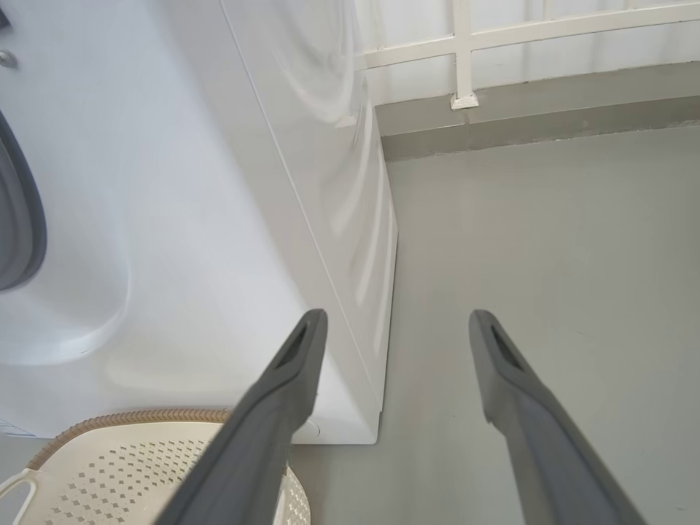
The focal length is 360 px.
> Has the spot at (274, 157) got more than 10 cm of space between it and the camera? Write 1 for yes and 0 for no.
1
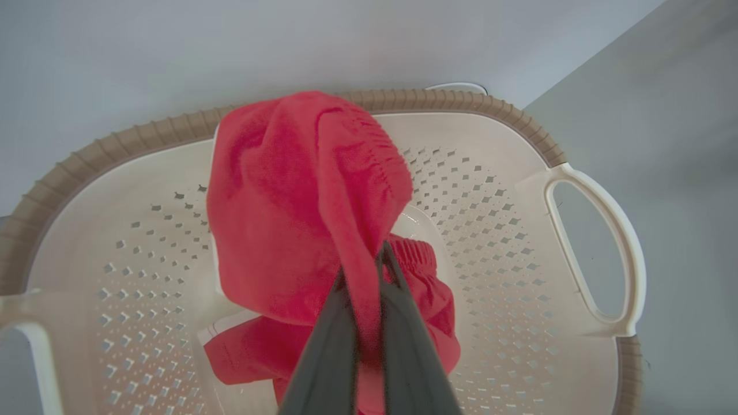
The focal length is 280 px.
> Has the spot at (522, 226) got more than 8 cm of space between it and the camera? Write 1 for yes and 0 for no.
1
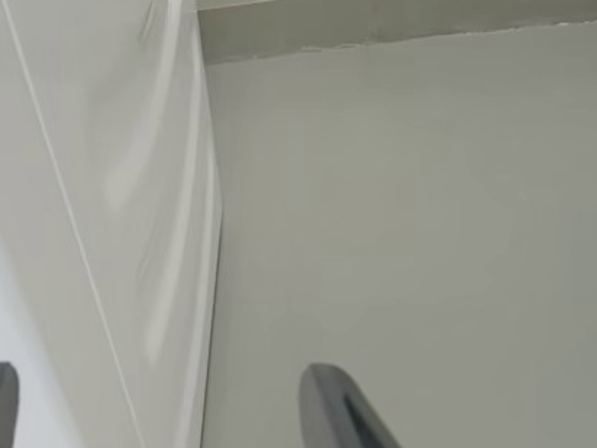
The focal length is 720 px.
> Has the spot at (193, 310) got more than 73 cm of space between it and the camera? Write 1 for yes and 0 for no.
0
